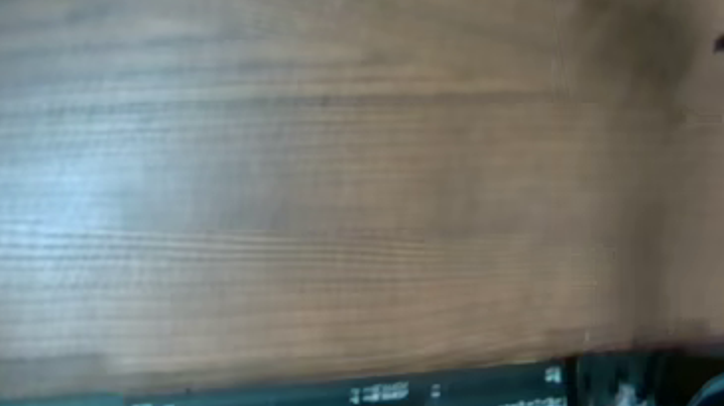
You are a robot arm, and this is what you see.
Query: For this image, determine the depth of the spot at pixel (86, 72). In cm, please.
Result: I'd say 32.4 cm.
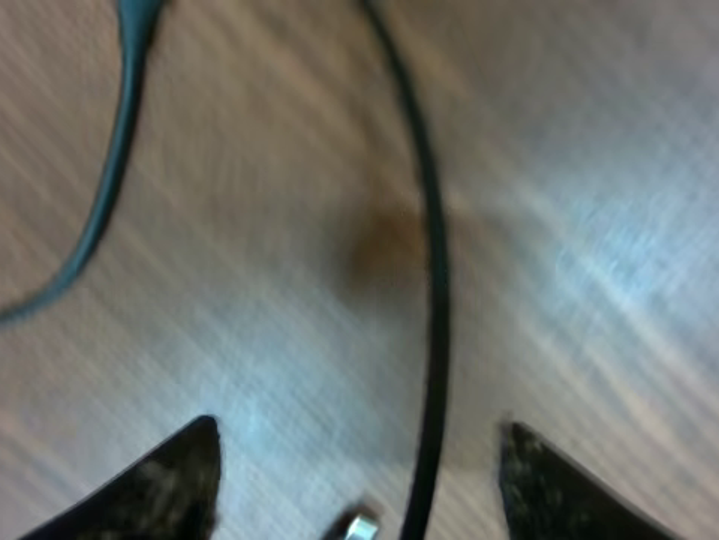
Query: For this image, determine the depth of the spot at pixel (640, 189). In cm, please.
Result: I'd say 11.3 cm.
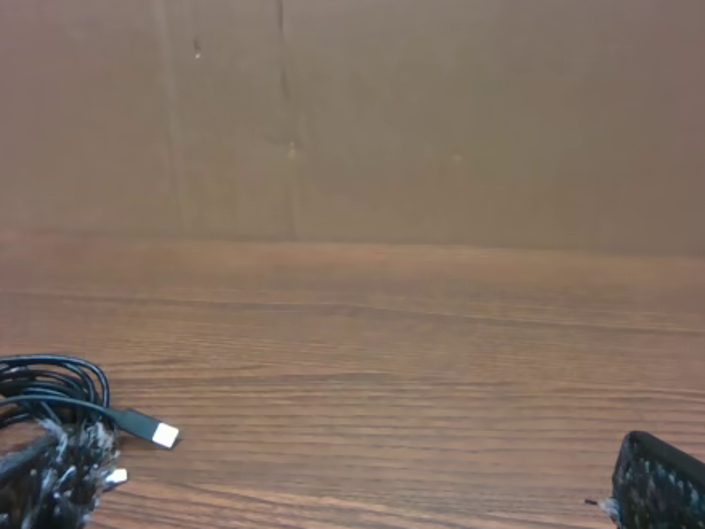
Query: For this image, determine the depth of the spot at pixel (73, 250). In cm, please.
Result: I'd say 65.8 cm.
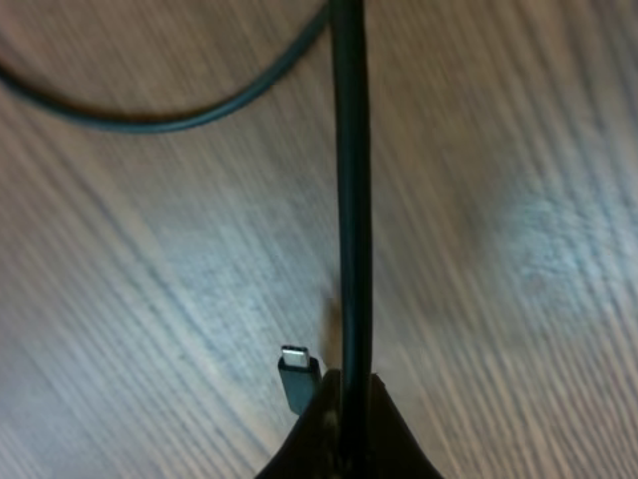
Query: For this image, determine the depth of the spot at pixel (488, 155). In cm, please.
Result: I'd say 12.0 cm.
